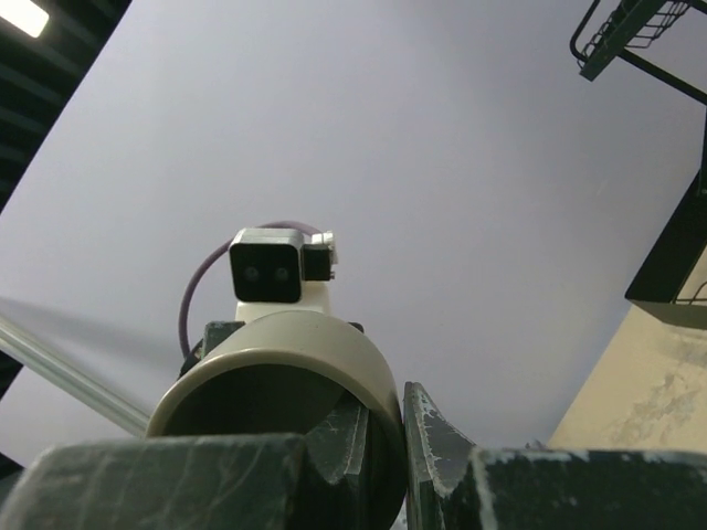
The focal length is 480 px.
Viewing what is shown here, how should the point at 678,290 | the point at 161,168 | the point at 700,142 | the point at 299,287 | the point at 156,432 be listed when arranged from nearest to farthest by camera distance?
the point at 156,432, the point at 299,287, the point at 678,290, the point at 700,142, the point at 161,168

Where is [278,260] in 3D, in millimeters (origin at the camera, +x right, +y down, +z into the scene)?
(-44, -3, 293)

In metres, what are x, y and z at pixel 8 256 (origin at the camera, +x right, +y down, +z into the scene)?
(-0.567, -0.013, 0.838)

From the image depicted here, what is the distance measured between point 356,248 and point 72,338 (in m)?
0.492

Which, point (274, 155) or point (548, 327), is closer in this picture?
point (548, 327)

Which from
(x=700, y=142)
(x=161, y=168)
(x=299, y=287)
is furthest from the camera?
(x=161, y=168)

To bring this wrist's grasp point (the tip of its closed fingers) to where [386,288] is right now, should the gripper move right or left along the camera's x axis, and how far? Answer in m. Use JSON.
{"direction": "right", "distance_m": 0.041}

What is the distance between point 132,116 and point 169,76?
88mm

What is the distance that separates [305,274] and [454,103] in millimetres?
521

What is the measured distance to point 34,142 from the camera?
2098 millimetres

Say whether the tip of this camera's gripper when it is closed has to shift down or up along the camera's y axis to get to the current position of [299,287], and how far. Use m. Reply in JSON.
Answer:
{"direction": "up", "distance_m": 0.024}

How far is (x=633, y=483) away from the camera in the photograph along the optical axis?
0.029 m

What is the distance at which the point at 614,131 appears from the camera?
0.681 meters

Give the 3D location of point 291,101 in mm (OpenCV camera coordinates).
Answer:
(-95, -255, 758)

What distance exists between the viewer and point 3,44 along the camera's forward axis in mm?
1825

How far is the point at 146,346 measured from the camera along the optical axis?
0.803 meters

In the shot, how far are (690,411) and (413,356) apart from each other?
385mm

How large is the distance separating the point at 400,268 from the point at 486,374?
210mm

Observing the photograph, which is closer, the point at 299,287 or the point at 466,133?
the point at 299,287

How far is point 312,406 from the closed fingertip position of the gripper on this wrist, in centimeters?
2.5

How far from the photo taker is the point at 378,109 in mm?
738

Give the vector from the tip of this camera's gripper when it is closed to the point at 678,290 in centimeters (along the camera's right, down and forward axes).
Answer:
(36.1, -0.8, 36.8)

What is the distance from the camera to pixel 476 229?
0.717 m

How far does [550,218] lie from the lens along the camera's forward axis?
27.50 inches

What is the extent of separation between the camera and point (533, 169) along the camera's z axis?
2.302 ft

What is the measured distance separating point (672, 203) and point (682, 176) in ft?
0.142
